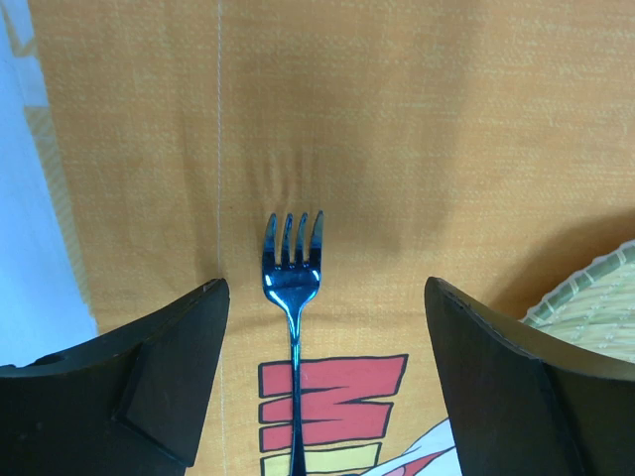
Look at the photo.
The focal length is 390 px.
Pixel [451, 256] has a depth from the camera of 16.8 cm.
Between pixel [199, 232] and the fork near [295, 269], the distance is 4.0 cm.
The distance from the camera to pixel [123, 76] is 11.1 cm.
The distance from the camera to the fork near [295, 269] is 15.6 cm.
